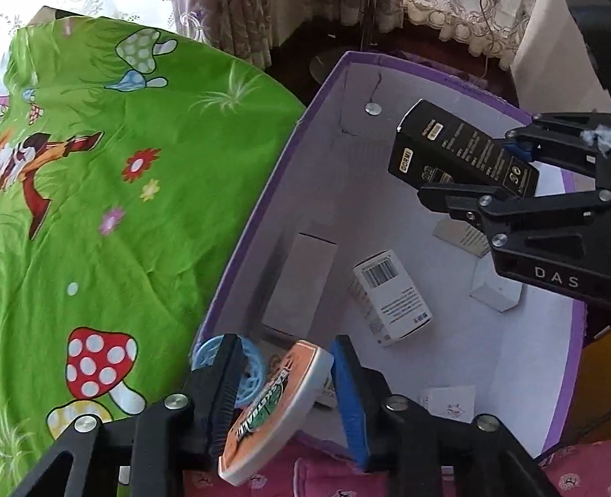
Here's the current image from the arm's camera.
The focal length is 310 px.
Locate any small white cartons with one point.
<391, 298>

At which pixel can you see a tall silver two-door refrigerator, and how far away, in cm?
I don't see any tall silver two-door refrigerator in this image.

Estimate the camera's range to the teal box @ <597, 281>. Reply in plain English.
I can't answer that: there isn't a teal box in the photo.

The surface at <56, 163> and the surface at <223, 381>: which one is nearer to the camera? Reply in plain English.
Looks like the surface at <223, 381>.

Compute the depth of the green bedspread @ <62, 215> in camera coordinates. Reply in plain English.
Maybe 19 centimeters.

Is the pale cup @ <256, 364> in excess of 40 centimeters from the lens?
I don't see a pale cup.

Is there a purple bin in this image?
yes

